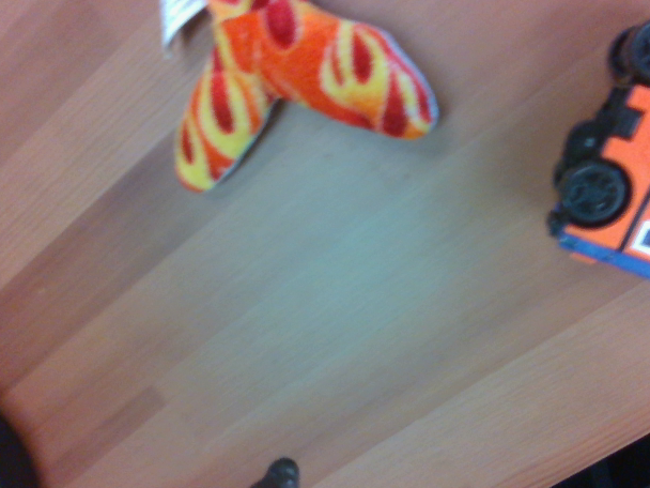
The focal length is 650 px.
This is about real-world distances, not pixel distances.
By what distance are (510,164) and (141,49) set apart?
167 millimetres

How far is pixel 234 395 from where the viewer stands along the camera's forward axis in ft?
1.05

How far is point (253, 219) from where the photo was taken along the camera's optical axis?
297 mm

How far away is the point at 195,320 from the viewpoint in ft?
1.03

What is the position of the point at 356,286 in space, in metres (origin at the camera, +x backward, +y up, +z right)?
(-0.294, -0.019, 0.014)

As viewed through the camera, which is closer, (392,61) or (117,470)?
(392,61)

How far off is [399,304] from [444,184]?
0.06 meters

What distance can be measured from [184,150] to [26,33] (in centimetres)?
9.6

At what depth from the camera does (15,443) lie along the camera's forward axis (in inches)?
13.94

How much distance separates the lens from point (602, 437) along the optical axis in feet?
0.94

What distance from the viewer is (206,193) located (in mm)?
298

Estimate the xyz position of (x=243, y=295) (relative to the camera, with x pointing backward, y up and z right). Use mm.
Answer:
(-307, -25, -39)

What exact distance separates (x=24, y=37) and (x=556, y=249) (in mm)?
253

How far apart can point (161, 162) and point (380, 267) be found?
0.11 m

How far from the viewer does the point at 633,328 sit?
0.898 ft

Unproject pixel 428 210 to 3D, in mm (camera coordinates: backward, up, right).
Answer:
(-279, 15, 45)

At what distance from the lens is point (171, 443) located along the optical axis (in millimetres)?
331

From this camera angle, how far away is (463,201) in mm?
275

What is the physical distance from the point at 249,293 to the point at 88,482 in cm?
14.2

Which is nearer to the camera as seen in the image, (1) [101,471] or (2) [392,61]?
(2) [392,61]
